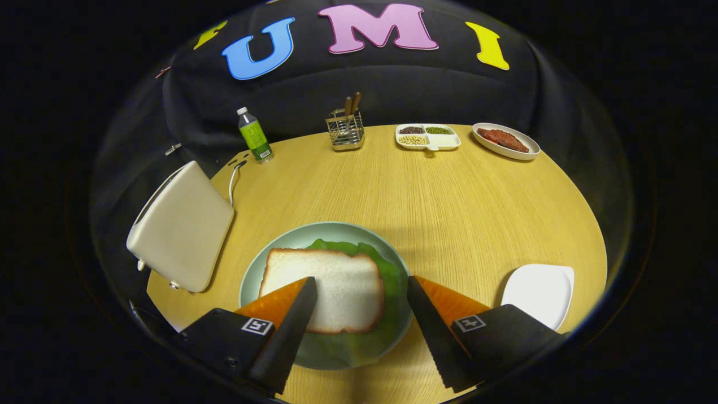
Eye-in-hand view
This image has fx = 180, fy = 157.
What distance is pixel (342, 221) from the camera at?
Answer: 27.7 cm
Tell me the distance from the viewpoint to the round yellow wooden table at (449, 212).
Answer: 25.0 cm
If you stretched a string from pixel (516, 191) straight to the round yellow wooden table at (449, 212), how long would it be?
Answer: 15.4 cm
Say the depth of pixel (494, 248).
Answer: 18.6 cm
Note to self: check how much farther pixel (232, 107) is from the camera than pixel (269, 205).
Answer: 19.8 cm
nearer the camera? pixel (327, 302) or pixel (516, 191)
Answer: Pixel (327, 302)
Not the pixel distance, the real one: how far is pixel (494, 248) from pixel (327, 302)?
Answer: 21.3 cm
Please report the distance between the lens and pixel (336, 212).
Answer: 29.4 cm
